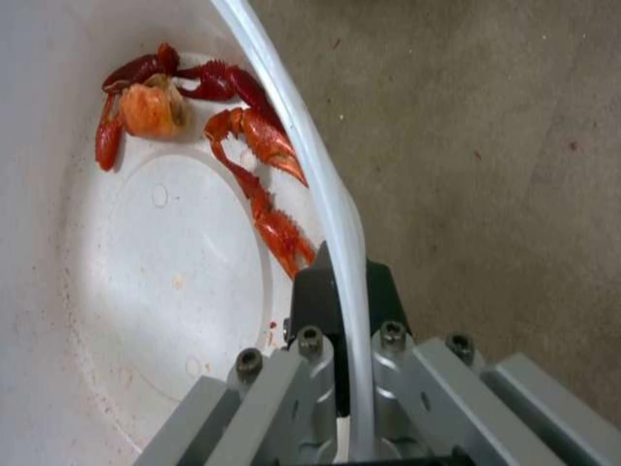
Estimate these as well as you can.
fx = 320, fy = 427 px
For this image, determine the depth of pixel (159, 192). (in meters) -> Its depth is about 0.186 m.
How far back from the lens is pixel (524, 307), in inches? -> Roughly 25.0 in.
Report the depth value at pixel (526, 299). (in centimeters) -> Close to 63.3 cm.
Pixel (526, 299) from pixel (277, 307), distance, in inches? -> My estimate is 25.7 in.
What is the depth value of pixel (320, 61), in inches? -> 28.8 in or so.
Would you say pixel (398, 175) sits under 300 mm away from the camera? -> No
